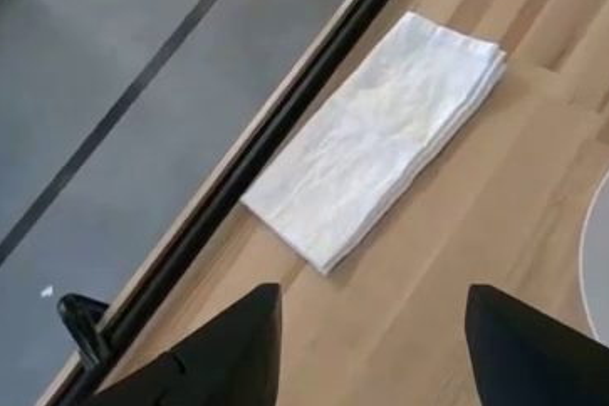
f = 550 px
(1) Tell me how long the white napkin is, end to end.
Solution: 23.5 cm.
